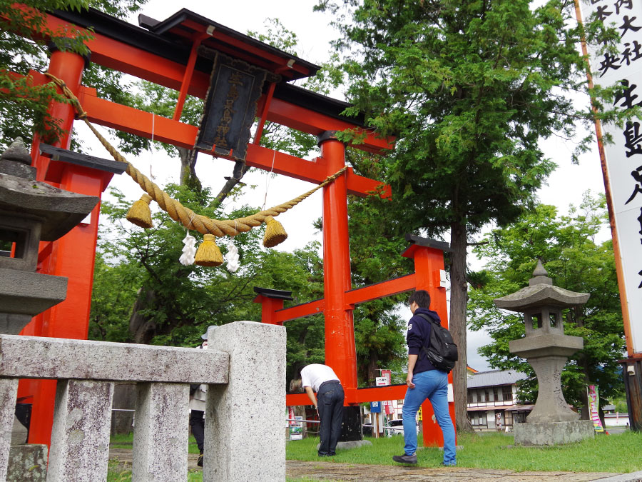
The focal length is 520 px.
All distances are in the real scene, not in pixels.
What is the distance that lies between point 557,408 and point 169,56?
8.83 m

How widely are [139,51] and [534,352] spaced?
848cm

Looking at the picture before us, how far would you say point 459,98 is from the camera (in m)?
9.14

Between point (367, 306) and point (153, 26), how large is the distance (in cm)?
1085

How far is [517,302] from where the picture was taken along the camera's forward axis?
847 centimetres

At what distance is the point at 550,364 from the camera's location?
325 inches

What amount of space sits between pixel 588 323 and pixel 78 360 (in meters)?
20.1

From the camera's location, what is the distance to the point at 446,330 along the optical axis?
5.34m

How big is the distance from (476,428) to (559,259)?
24.0 meters

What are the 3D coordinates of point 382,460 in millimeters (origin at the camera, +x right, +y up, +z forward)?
(709, -2526, 5930)

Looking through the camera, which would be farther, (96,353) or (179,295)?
(179,295)

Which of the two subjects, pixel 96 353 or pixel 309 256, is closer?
pixel 96 353

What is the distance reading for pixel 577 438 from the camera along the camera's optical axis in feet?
24.6

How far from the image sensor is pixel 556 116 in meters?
9.53

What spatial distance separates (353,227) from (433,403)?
8778mm

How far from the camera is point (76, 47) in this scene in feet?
24.6

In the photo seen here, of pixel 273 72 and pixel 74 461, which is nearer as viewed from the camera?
pixel 74 461

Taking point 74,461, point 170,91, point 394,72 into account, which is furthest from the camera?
point 170,91

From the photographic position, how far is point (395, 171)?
938 centimetres

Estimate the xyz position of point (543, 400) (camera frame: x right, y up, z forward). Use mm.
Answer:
(3477, -2489, 8070)

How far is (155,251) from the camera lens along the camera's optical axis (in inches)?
545

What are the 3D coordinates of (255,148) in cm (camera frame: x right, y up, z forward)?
(-127, 181, 1005)

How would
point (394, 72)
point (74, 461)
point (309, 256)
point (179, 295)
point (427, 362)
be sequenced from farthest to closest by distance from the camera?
point (309, 256) > point (179, 295) > point (394, 72) > point (427, 362) > point (74, 461)
